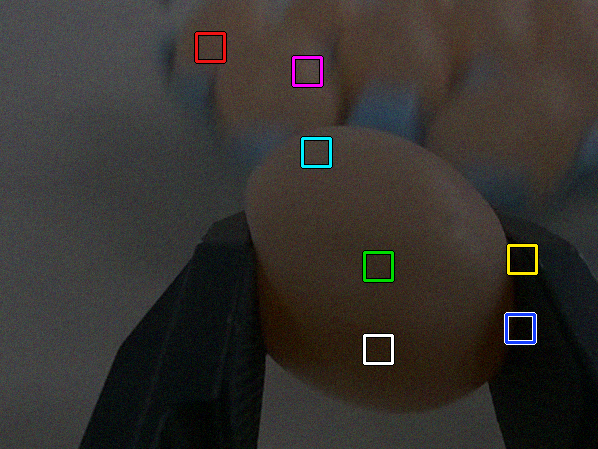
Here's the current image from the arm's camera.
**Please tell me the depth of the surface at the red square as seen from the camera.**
20 centimeters

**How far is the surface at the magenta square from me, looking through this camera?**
18 centimeters

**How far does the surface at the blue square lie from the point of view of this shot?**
8 centimeters

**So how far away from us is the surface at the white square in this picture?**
7 centimeters

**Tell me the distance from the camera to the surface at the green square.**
7 centimeters

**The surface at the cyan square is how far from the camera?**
9 centimeters

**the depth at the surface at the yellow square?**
8 centimeters

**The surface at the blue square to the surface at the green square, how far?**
2 centimeters

